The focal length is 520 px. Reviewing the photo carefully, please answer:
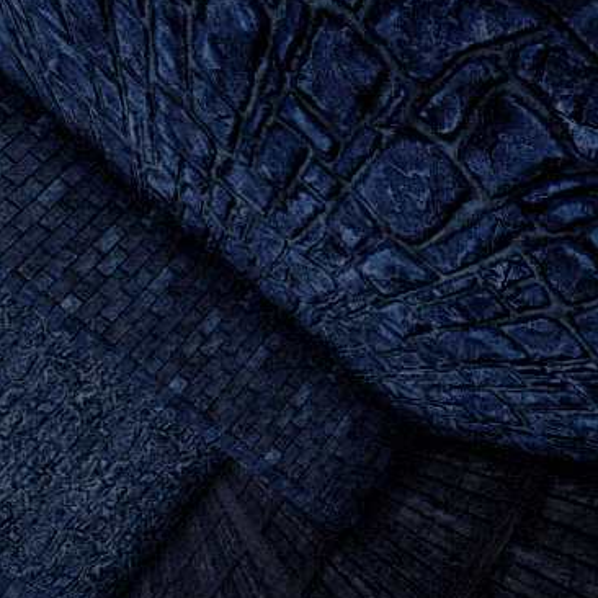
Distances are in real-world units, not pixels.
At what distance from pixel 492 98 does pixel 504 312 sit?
153 cm

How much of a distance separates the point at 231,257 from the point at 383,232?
10.4 ft

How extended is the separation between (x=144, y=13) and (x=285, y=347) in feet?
14.2

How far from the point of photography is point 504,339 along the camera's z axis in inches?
136

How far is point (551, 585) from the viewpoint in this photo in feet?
11.9

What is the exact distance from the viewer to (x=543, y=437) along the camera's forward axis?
4.33m

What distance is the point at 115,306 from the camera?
6532mm

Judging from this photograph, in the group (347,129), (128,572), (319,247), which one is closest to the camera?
(347,129)

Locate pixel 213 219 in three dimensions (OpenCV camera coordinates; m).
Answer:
(-0.83, -0.77, 5.64)

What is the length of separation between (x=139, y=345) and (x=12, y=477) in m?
11.3

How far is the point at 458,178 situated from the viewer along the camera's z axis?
2.54 m

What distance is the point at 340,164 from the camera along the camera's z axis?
3.17m

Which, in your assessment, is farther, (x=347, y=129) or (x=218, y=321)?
(x=218, y=321)

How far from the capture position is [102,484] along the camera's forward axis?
1553cm

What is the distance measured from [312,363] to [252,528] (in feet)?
15.7

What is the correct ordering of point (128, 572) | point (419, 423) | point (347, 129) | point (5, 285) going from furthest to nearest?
point (128, 572)
point (419, 423)
point (5, 285)
point (347, 129)

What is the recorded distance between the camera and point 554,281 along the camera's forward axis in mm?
2620

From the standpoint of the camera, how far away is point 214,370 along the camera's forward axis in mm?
6699

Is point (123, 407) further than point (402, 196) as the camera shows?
Yes

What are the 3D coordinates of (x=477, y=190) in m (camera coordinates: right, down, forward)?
(0.87, -0.51, 2.51)

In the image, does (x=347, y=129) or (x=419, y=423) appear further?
(x=419, y=423)

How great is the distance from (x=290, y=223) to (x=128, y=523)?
14207mm

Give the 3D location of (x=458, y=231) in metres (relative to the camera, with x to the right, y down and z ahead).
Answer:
(0.90, -0.37, 2.87)
